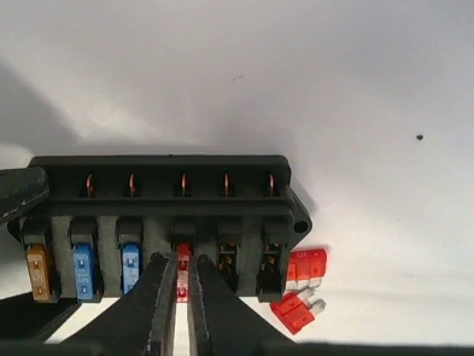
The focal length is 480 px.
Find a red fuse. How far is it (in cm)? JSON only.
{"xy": [296, 310], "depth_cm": 20.5}
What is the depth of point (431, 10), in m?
0.15
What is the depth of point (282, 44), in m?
0.15
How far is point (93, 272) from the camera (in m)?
0.16
